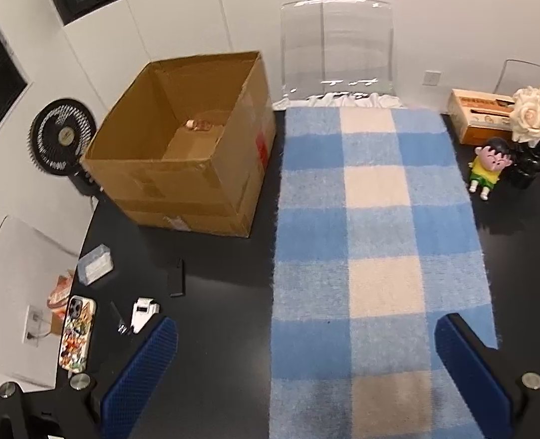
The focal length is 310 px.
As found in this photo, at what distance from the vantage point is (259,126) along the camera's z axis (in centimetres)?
55.3

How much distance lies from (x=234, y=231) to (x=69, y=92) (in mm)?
1380

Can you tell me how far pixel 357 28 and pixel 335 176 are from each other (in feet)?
2.939

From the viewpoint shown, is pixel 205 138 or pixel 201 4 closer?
pixel 205 138

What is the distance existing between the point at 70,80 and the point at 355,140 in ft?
4.856

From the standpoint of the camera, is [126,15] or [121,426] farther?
[126,15]

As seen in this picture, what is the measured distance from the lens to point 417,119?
2.117ft

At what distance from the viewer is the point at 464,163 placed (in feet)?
1.859

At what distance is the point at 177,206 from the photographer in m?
0.502

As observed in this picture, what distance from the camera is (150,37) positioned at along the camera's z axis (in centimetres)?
118.2

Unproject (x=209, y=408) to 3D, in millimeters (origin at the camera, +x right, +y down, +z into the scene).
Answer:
(-106, 302, 421)

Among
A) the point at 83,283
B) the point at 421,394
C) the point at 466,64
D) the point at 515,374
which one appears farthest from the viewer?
the point at 466,64

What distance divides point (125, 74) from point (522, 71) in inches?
83.25

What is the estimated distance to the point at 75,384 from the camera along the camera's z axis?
70 millimetres

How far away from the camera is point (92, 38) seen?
1.143 metres

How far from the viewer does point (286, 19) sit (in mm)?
948

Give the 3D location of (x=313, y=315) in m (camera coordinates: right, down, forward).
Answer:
(0.068, 0.154, 0.469)

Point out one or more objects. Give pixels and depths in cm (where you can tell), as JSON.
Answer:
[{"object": "white clip", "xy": [143, 313]}, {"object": "cardboard box", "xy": [180, 166], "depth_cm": 40.1}, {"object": "blue-and-cream cloth", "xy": [380, 256], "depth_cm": 49.9}, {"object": "phone", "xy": [76, 333], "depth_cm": 51.0}]
